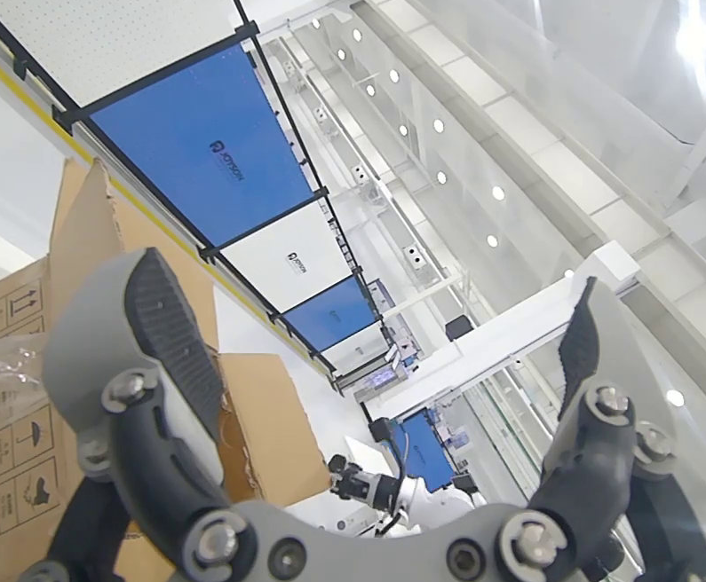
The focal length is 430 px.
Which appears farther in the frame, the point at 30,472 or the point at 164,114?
the point at 164,114

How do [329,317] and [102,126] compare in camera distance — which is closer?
[102,126]

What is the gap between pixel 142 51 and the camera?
2.194 m

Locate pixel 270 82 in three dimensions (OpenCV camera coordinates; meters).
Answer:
(-0.536, -1.347, 2.671)

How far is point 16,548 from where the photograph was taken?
0.272m

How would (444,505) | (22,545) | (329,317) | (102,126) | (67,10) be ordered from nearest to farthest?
(22,545), (444,505), (67,10), (102,126), (329,317)

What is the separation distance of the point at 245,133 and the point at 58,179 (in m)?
1.223

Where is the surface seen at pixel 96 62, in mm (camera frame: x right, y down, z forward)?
(-1346, -1190, 2150)

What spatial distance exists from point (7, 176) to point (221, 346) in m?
1.736

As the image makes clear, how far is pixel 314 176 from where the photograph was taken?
3.503 m

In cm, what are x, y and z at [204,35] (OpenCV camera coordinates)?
(-82.4, -140.8, 225.8)

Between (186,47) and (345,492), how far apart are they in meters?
2.464

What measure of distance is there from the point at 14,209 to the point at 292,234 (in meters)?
2.445

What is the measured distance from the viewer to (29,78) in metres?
2.144

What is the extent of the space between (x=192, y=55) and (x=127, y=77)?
0.370 metres

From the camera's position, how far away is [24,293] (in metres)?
0.350

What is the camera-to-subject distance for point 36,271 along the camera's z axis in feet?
1.179

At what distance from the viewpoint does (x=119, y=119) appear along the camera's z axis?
2441 mm

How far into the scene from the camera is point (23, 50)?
1965 mm

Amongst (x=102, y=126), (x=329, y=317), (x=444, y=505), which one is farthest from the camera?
(x=329, y=317)

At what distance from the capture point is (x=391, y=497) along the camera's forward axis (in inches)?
27.81

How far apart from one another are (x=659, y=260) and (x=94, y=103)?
23.826ft

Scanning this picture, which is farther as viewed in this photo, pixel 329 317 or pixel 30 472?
pixel 329 317
